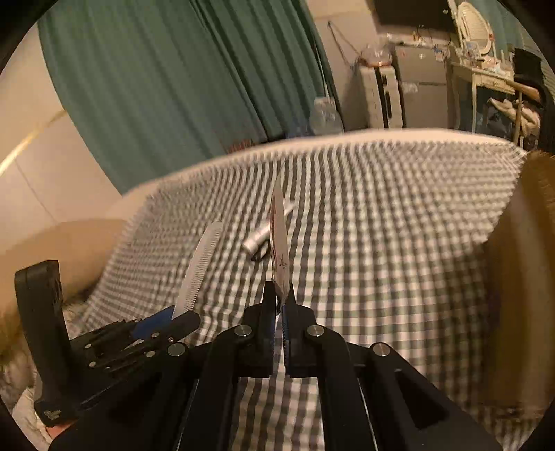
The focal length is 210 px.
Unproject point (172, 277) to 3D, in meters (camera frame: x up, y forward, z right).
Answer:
(-0.084, 0.360, -0.195)

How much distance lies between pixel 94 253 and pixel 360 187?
0.668 m

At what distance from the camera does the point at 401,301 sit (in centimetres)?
20.2

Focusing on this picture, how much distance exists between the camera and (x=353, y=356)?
2.72 inches

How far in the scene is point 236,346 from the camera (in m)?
0.071

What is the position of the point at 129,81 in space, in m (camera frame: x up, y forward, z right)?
(0.850, 0.755, -0.835)

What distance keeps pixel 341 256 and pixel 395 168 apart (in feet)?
0.663

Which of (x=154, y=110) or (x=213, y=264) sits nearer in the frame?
(x=213, y=264)

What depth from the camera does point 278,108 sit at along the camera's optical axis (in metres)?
1.895

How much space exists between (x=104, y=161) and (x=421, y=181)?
117.1 cm

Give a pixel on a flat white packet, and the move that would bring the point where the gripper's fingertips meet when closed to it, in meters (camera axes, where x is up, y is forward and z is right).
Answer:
(280, 250), offset (0.027, -0.017, 0.000)

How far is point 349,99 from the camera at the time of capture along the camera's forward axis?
1.586 metres

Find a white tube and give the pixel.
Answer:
(258, 239)

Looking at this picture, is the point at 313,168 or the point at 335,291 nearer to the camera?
the point at 335,291

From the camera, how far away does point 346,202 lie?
0.324 metres

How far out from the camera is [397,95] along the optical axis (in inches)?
44.32

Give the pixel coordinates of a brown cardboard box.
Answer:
[520,277]

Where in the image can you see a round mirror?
(473,20)

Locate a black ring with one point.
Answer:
(260,256)

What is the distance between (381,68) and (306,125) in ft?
2.557

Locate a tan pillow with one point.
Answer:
(52, 250)

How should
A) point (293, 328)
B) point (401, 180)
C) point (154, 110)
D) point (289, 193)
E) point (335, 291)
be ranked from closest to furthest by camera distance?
point (293, 328) < point (335, 291) < point (401, 180) < point (289, 193) < point (154, 110)

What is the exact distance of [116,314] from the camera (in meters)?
0.342
